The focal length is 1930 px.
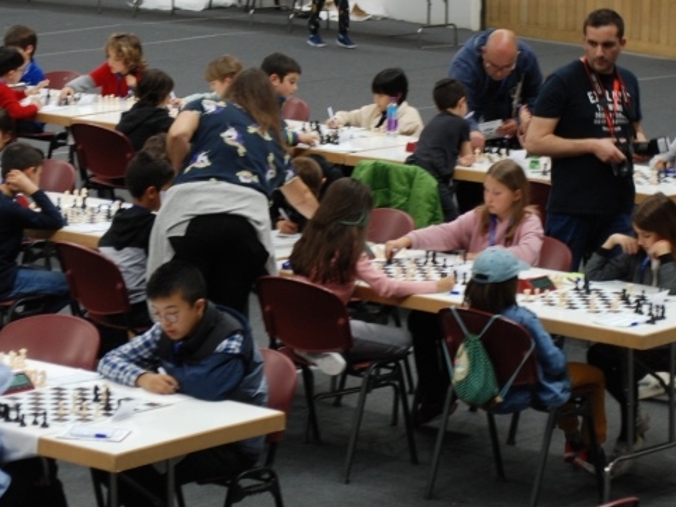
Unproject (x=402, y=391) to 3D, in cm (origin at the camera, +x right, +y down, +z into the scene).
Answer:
(28, 59, 827)

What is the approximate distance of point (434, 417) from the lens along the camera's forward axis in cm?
853

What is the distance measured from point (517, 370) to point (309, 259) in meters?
1.31

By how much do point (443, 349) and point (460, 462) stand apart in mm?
544

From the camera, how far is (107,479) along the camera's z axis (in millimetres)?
6920

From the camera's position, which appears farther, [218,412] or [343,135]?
[343,135]

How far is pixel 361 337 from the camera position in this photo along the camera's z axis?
8.14 m

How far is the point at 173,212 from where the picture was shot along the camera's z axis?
7966mm

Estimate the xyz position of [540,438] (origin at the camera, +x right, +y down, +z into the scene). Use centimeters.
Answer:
(88, 81, 841)

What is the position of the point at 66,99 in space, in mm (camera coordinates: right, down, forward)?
(-1759, -1004, 12546)

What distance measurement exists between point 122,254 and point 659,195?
245 centimetres

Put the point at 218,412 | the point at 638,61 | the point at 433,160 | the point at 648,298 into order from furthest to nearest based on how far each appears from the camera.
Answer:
the point at 638,61, the point at 433,160, the point at 648,298, the point at 218,412

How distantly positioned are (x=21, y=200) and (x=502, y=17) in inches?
470

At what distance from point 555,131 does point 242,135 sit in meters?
1.66

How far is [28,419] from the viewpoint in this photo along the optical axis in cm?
637

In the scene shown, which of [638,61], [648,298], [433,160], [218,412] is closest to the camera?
[218,412]

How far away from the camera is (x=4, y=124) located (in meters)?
10.2

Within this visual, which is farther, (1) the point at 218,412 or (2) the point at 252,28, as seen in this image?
(2) the point at 252,28

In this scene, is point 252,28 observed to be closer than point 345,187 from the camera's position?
No

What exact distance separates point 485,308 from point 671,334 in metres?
0.74

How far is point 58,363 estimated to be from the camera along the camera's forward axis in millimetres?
7288

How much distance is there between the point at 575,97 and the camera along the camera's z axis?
884 cm

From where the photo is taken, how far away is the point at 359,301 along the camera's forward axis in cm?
852
